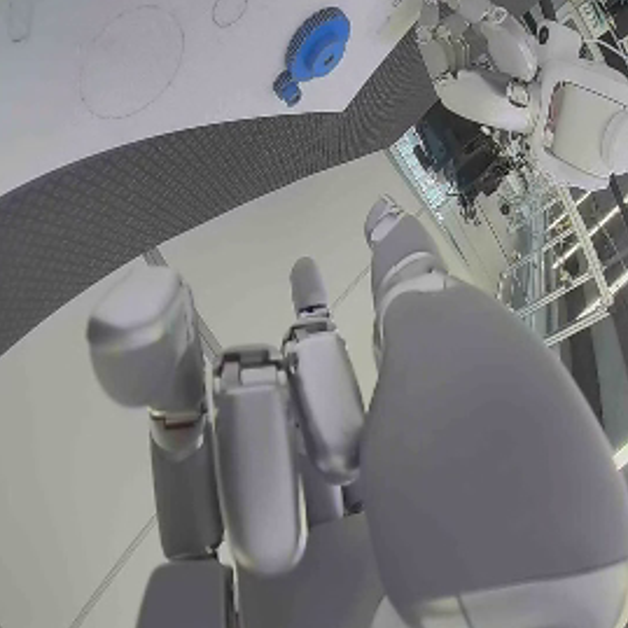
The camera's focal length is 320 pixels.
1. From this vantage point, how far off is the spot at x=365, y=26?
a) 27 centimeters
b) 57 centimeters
a)
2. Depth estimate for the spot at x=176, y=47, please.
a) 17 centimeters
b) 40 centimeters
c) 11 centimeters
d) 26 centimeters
a)
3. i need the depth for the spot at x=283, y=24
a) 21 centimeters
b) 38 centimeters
a)
